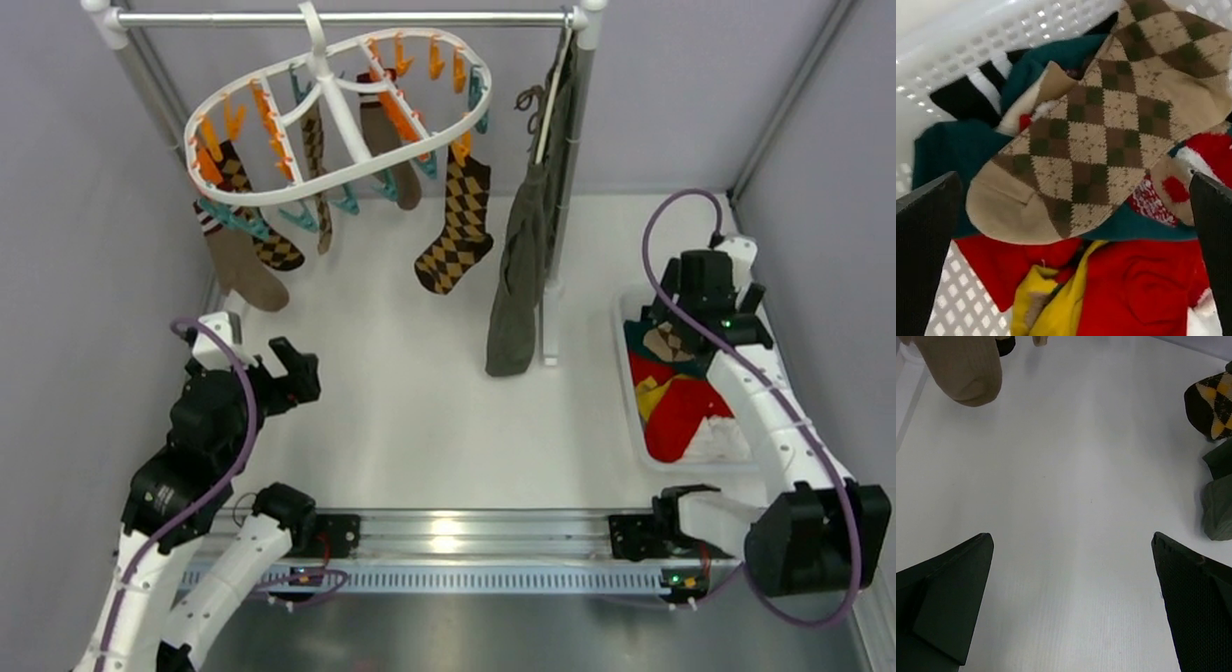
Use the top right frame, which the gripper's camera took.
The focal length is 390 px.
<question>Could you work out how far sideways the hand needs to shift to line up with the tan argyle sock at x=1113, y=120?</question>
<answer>My estimate is 0.023 m to the right.</answer>
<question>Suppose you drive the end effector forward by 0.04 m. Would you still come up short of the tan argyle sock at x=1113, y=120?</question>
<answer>Yes.</answer>
